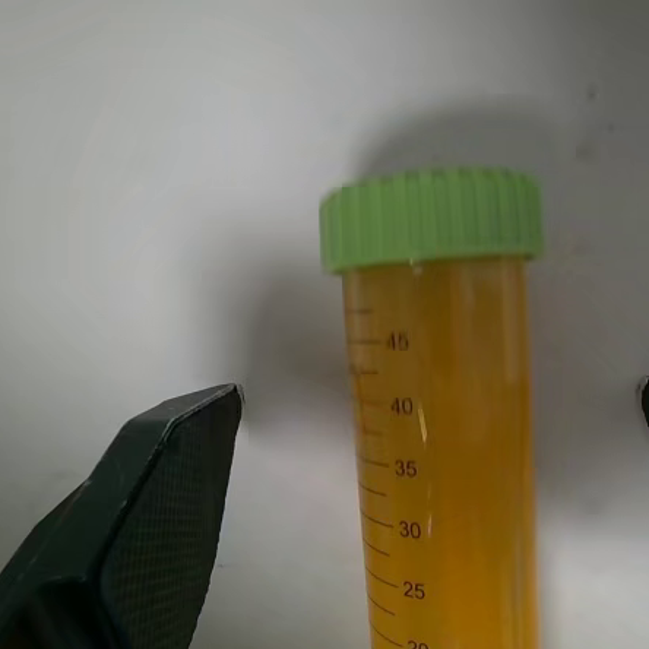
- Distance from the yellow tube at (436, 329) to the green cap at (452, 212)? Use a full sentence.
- distance from the green cap at (452, 212) to the yellow tube at (436, 329) is roughly 1.7 centimetres
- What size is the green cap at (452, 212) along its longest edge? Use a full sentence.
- Tip to tip, the green cap at (452, 212) measures about 3.4 centimetres.
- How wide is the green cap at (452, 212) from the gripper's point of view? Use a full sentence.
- Width-wise, the green cap at (452, 212) comes in at 1.2 centimetres.
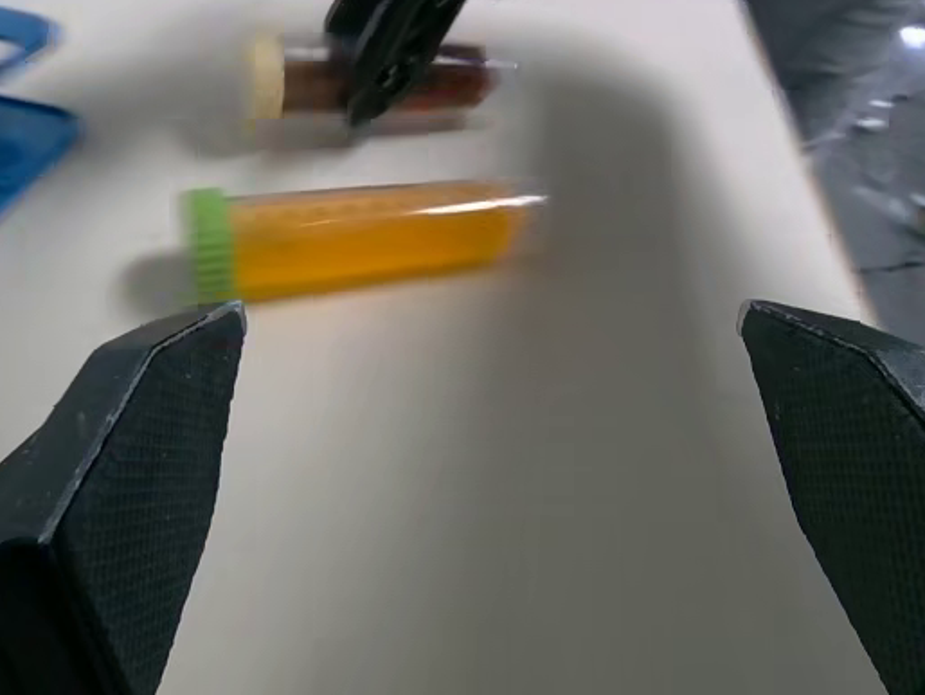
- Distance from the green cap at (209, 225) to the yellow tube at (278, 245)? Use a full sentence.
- distance from the yellow tube at (278, 245) to the green cap at (209, 225) is roughly 2.0 centimetres
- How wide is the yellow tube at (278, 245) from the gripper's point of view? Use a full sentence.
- Width-wise, the yellow tube at (278, 245) comes in at 3.0 centimetres.
